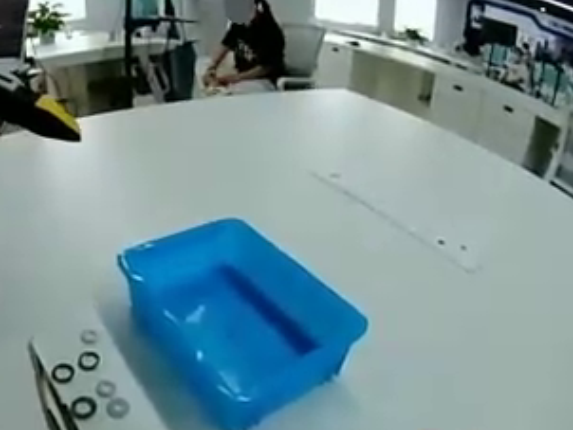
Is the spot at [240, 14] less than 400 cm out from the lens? yes
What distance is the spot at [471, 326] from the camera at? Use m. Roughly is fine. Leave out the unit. 0.36
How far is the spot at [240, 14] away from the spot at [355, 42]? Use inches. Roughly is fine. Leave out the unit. 56
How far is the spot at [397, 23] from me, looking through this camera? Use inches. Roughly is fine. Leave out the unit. 204
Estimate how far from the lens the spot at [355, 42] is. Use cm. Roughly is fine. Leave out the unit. 319
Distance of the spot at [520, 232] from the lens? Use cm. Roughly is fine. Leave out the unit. 57
